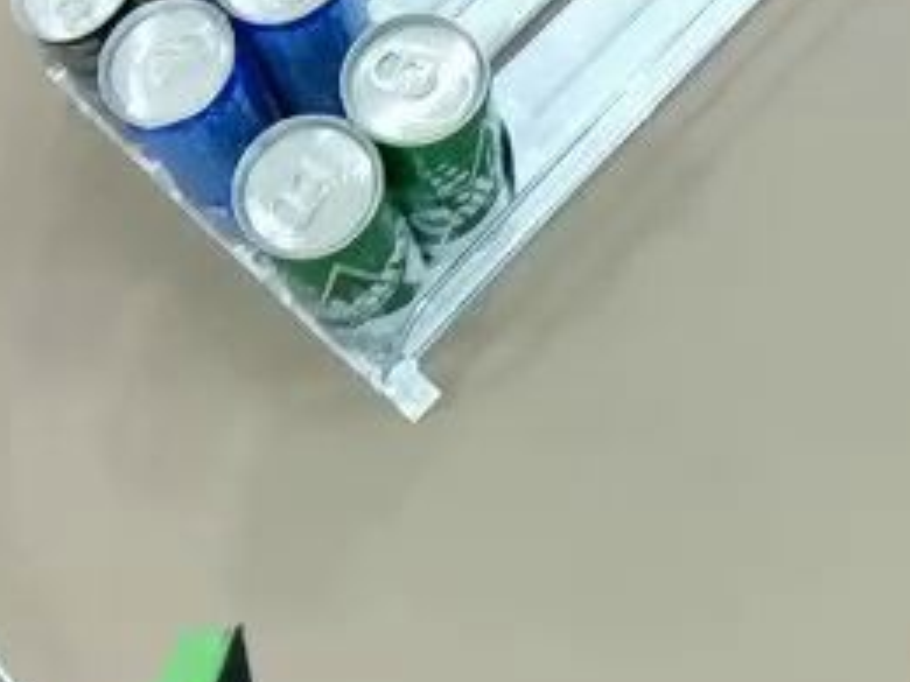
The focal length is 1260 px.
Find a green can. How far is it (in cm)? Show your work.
Pixel: (316, 215)
Endpoints: (268, 251), (384, 193)
Apparent size = sqrt((384 - 268)^2 + (251 - 193)^2) = 130 px
Real size ≈ 4.5 cm
Depth = focal length * real size / apparent size = 1260 * 4.5 / 130 = 43.6 cm
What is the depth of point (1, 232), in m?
0.58
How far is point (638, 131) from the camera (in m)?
0.57
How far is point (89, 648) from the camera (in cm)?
52.2
